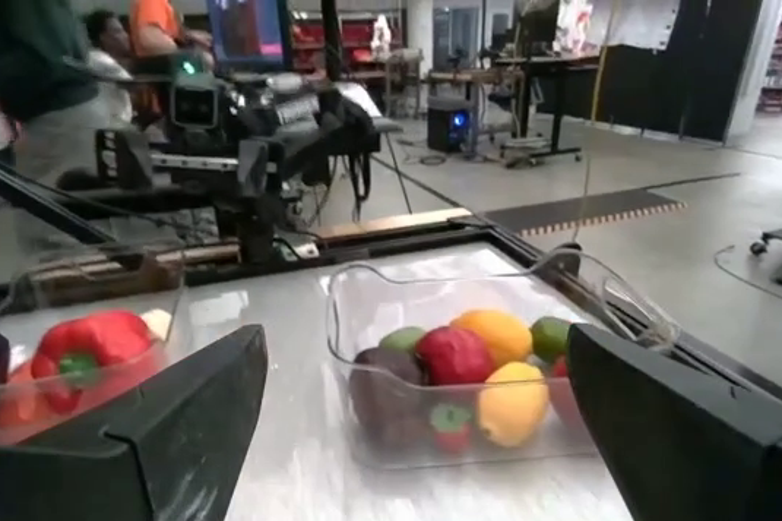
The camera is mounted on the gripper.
Question: lateral offset of the red pepper at column 92, row 343 from the gripper fingers in mm?
Answer: 210 left

Question: Approach-axis distance from fingertips to the red pepper at column 92, row 343, please. Give it in mm. Leave out the unit.
Answer: 198

